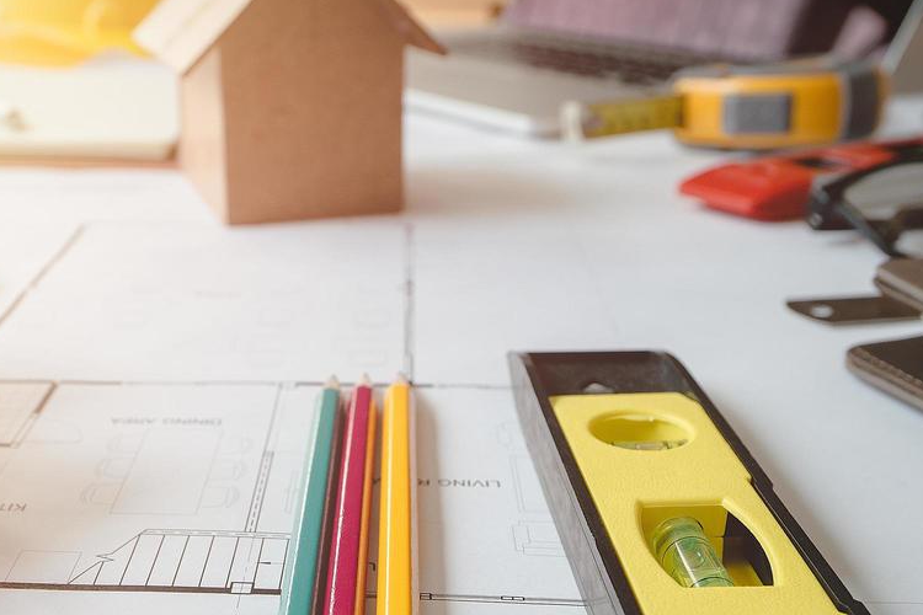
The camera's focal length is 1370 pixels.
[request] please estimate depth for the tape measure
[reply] Approximately 24.1 inches.
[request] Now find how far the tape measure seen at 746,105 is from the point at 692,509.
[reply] Approximately 14.7 inches.
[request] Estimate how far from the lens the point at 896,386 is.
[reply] Approximately 14.7 inches.
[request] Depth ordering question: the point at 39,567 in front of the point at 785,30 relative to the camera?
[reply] Yep.
